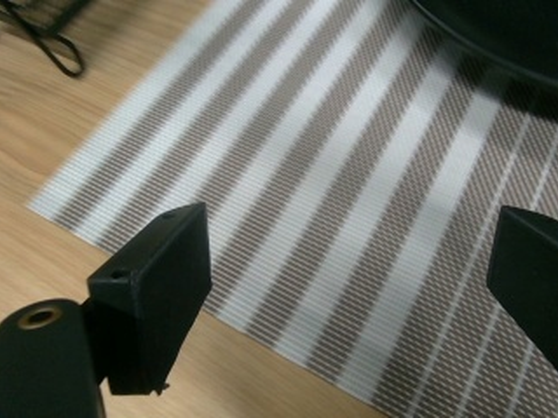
pixel 419,28 depth: 0.174 m
pixel 510,269 depth: 0.083 m
pixel 231,345 depth: 0.127 m
